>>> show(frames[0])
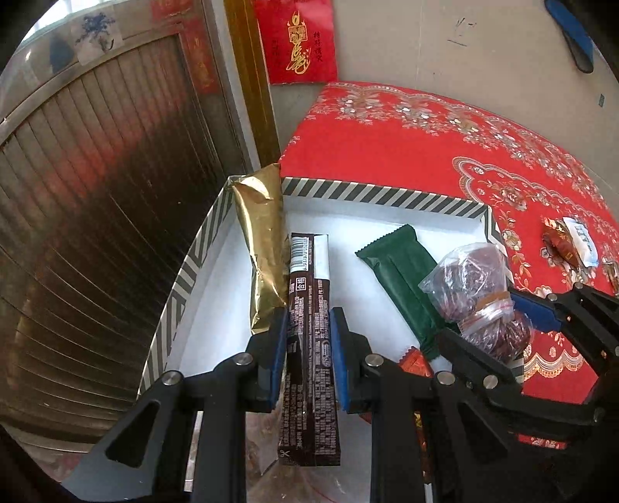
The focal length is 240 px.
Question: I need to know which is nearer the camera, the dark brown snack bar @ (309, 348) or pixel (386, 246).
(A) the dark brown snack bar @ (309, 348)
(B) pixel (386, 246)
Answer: (A)

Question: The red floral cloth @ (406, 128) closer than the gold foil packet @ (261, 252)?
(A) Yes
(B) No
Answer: (B)

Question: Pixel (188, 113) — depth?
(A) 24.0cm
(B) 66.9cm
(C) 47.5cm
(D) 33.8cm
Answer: (D)

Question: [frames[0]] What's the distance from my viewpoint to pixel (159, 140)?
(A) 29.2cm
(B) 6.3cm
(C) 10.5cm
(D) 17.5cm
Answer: (A)

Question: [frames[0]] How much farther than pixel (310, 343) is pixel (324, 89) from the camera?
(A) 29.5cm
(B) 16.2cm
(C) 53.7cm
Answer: (A)

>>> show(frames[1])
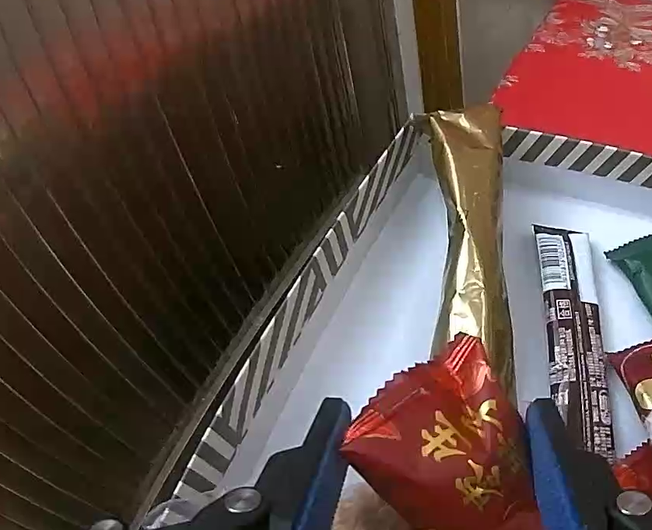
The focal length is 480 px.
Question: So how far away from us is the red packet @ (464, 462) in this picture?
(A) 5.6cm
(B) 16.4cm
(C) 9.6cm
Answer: (C)

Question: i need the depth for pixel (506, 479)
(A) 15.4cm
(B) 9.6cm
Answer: (B)

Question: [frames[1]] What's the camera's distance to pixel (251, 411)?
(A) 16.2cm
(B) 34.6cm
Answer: (A)

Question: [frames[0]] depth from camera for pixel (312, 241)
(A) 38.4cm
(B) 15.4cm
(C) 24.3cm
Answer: (B)

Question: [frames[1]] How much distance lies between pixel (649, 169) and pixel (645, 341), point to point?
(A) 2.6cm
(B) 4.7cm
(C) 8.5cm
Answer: (C)

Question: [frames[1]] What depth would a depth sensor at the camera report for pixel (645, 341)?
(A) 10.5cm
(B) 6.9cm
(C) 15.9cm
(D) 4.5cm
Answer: (C)

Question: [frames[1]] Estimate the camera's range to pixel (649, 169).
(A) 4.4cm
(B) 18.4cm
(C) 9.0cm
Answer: (B)

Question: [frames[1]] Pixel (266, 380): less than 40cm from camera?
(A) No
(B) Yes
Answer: (B)

